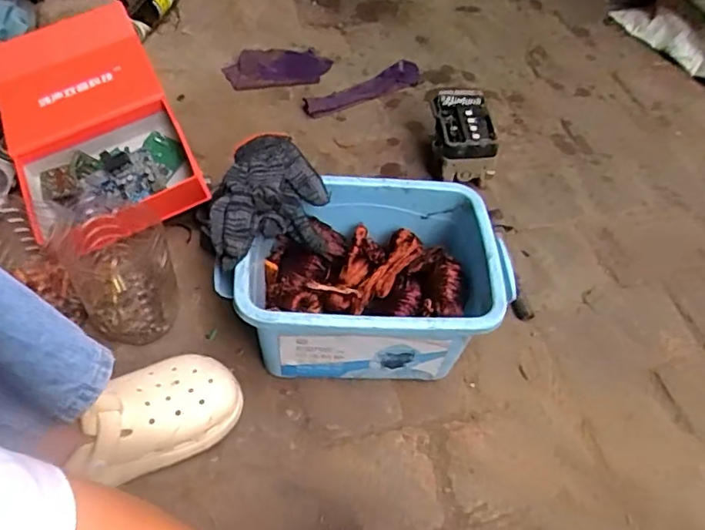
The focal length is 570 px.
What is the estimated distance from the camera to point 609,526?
0.580m

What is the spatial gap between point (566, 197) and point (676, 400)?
320mm

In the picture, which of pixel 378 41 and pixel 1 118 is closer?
pixel 1 118

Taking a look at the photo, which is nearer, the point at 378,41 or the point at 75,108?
the point at 75,108

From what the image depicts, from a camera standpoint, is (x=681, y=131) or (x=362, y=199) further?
(x=681, y=131)

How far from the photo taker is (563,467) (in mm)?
613

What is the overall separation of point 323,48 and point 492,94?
33.0cm

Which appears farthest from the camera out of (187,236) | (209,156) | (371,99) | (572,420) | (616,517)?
(371,99)

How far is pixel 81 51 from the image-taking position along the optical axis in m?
0.808

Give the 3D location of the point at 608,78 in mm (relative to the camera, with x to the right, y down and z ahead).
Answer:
(444, -324, 985)

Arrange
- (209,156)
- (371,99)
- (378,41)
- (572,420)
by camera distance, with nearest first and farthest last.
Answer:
(572,420) < (209,156) < (371,99) < (378,41)

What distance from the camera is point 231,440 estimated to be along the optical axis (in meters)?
0.606

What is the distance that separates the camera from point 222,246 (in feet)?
1.840

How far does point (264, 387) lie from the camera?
651 mm

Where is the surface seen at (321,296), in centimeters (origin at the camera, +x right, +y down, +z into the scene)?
(-3.5, 3.5, 64.1)

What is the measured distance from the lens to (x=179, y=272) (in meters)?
0.712

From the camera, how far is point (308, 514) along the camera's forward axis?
569 mm

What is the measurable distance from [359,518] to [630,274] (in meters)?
0.476

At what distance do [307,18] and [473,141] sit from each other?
0.537 m

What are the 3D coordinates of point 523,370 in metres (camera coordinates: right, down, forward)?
(0.205, 0.127, 0.678)

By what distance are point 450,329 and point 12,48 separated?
74.5 cm

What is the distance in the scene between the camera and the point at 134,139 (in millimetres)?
772

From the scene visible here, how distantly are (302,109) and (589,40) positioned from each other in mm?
539
